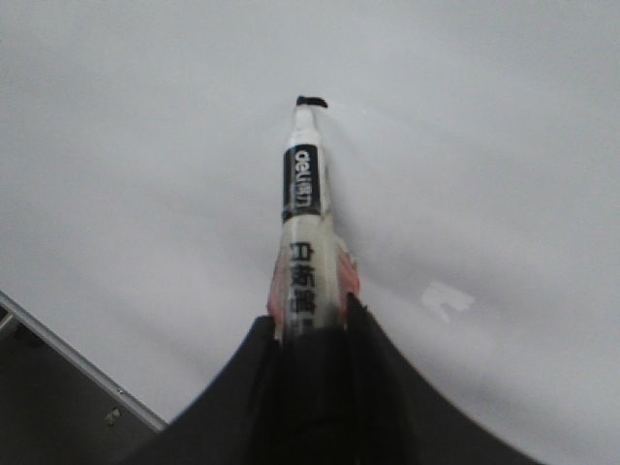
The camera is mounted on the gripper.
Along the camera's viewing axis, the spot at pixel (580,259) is 14.6 centimeters out.
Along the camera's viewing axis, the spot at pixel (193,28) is 18.7 centimeters out.
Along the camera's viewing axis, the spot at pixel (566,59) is 12.8 centimeters out.
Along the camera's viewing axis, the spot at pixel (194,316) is 26.8 centimeters out.
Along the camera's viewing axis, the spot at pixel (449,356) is 18.6 centimeters out.
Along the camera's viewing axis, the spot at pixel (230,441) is 6.6 centimeters out.
